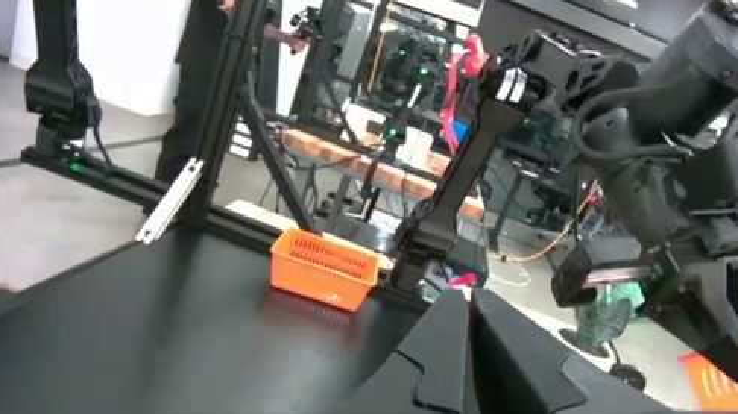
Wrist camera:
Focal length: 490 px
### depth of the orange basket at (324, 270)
26.9 inches

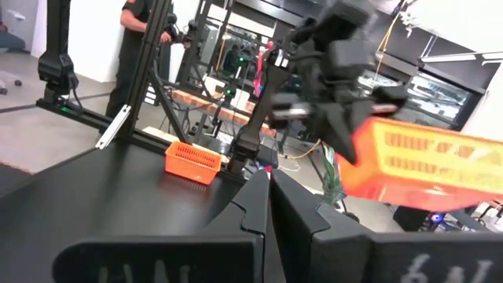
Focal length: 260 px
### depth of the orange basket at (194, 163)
27.0 inches

